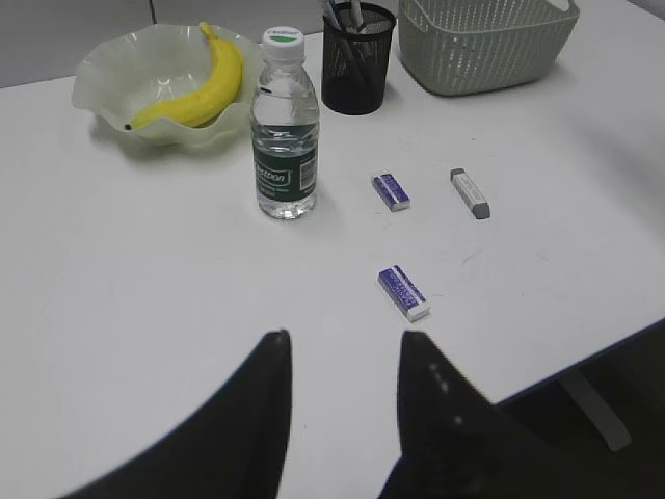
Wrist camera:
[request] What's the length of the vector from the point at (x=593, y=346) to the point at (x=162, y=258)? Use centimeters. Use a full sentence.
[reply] The distance of the point at (x=593, y=346) from the point at (x=162, y=258) is about 36.6 centimeters.
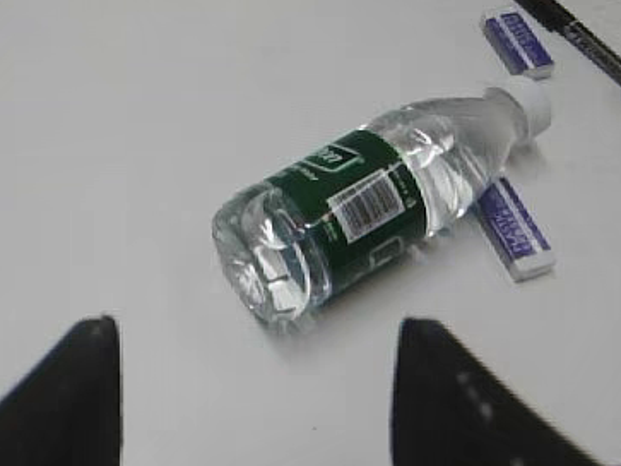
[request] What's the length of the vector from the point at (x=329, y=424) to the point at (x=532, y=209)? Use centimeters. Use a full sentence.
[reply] The distance of the point at (x=329, y=424) from the point at (x=532, y=209) is about 15.1 centimeters.
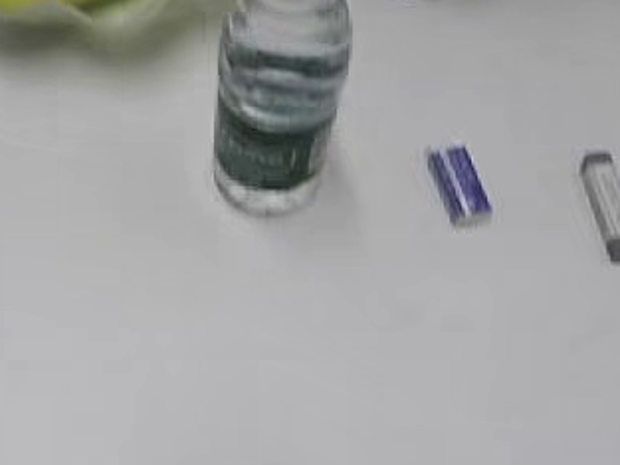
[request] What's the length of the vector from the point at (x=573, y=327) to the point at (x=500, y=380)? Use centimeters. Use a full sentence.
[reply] The distance of the point at (x=573, y=327) from the point at (x=500, y=380) is about 5.1 centimeters.
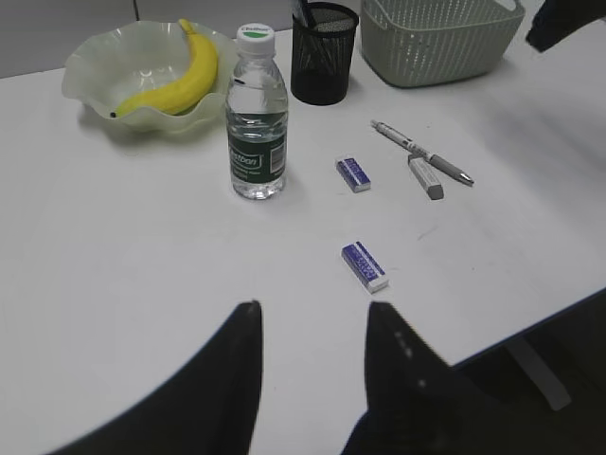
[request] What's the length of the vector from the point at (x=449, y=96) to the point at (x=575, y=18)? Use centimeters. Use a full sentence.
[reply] The distance of the point at (x=449, y=96) from the point at (x=575, y=18) is about 22.8 centimeters.
